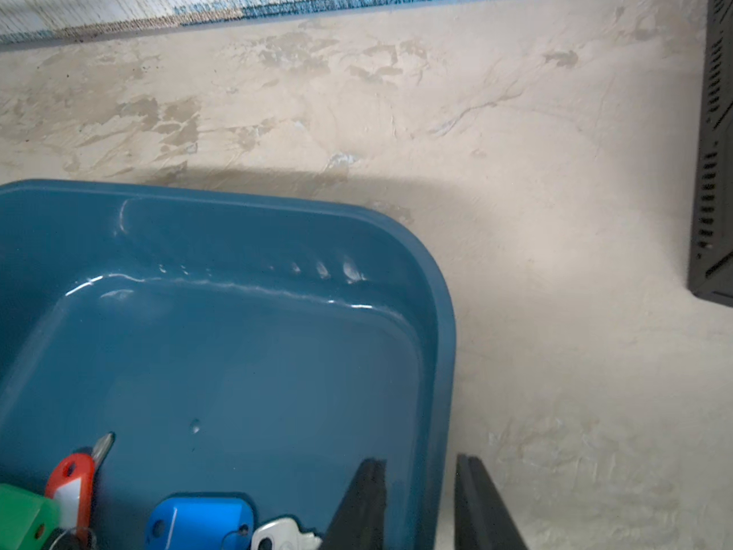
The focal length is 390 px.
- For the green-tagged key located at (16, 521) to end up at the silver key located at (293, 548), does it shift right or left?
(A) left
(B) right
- B
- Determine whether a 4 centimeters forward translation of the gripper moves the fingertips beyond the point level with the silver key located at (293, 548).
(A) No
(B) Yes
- B
